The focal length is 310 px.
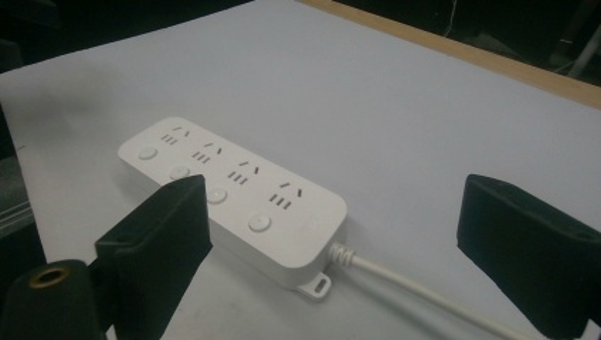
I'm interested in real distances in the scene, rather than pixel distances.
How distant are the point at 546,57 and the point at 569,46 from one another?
106 millimetres

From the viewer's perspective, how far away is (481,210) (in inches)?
3.34

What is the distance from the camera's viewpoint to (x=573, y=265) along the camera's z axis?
6.2 cm

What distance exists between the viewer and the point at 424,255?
22.5 cm

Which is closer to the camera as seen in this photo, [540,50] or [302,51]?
[302,51]

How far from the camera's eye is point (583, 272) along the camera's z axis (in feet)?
0.199

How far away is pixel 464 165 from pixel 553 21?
1919mm

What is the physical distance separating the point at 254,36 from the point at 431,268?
451mm

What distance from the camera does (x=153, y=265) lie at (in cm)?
6.5

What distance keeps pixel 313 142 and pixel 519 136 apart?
0.700ft

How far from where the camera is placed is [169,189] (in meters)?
0.085

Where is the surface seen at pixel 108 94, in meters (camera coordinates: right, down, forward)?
(-0.247, -0.098, 0.395)

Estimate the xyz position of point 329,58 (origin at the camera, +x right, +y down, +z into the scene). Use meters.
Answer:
(0.043, -0.162, 0.450)

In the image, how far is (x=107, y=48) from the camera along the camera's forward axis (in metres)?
0.495

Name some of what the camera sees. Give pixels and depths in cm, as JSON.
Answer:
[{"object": "power strip", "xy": [234, 191], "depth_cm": 23.2}]

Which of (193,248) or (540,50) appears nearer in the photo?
(193,248)

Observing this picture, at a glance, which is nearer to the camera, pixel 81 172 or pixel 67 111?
pixel 81 172

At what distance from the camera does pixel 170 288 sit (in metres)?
0.072
